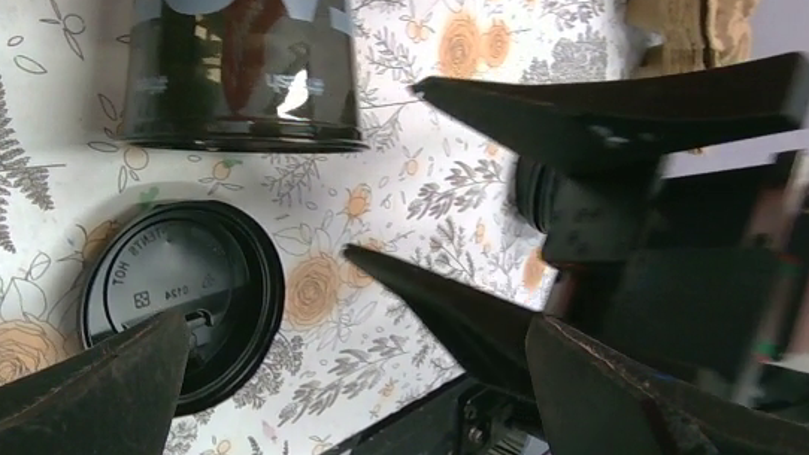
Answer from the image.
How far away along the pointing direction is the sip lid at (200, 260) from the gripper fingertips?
8cm
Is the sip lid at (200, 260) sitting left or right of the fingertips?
left
